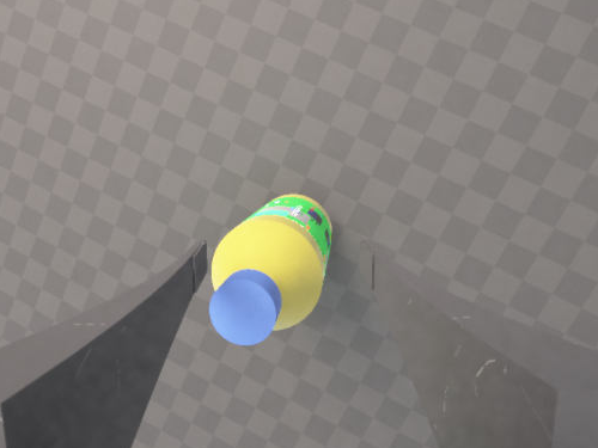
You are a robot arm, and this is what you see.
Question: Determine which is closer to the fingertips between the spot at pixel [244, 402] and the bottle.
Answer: The bottle.

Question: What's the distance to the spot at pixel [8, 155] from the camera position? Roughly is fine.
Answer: 34 cm.

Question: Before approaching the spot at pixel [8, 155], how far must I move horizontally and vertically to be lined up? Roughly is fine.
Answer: Left 25 cm / up 3 cm.

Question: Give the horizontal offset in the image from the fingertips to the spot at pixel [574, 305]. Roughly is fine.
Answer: Right 22 cm.

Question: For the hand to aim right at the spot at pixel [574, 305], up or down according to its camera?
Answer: Down.

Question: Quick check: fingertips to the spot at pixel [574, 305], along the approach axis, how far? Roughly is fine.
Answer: 10 cm.

